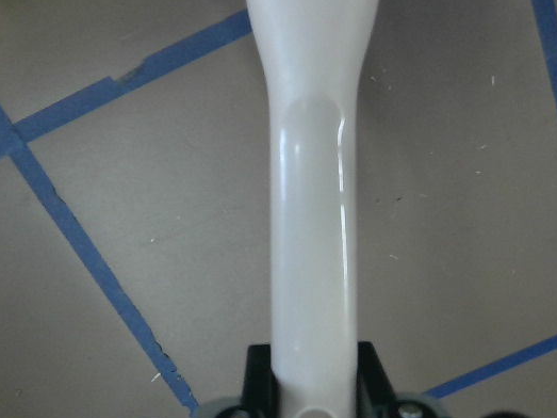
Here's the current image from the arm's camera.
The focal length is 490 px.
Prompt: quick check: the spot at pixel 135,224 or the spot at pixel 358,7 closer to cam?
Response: spot at pixel 358,7

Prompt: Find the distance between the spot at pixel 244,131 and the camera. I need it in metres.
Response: 0.228

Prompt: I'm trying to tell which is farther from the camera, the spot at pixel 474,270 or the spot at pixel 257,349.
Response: spot at pixel 474,270

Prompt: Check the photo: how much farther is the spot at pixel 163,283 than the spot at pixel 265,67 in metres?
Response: 0.113

